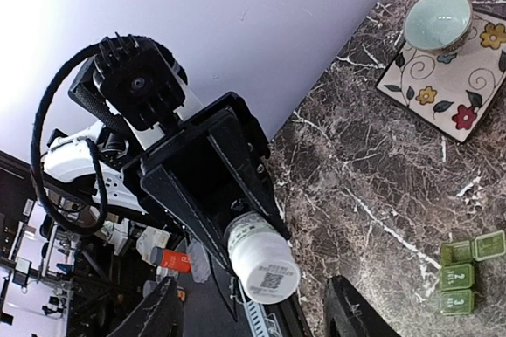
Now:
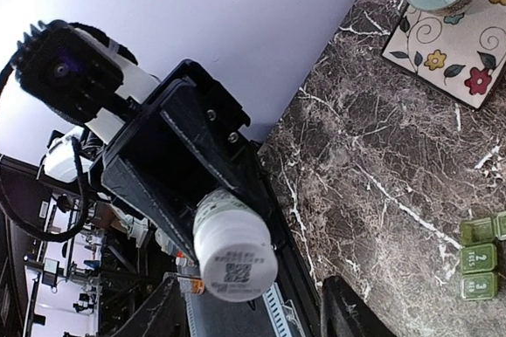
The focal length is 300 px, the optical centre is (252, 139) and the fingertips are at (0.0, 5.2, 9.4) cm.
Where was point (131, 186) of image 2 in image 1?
[173, 195]
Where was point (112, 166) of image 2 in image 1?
[153, 173]
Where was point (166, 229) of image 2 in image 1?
[203, 238]
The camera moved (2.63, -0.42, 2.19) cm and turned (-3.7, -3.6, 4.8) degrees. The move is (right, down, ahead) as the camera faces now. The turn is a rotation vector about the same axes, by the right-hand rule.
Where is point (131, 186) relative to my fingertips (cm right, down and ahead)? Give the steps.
Same point in image 1: (173, 195)
Lens distortion: too large to triangulate
Depth by eye ~ 14.1 cm
Right of the camera ~ -6.1 cm
Down from the camera ~ 2.3 cm
From the fingertips = (right, down, depth) - fingertips = (-6.1, 2.3, 14.1) - (0.0, 5.2, 9.4) = (-6.1, -2.9, 4.7) cm
Between the fingers? no
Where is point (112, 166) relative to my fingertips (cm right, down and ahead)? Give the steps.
Same point in image 1: (153, 173)
Lens distortion: too large to triangulate
Depth by eye ~ 15.2 cm
Right of the camera ~ -7.7 cm
Down from the camera ~ 1.5 cm
From the fingertips = (right, down, depth) - fingertips = (-7.7, 1.5, 15.2) - (0.0, 5.2, 9.4) = (-7.7, -3.7, 5.8) cm
Between the fingers? no
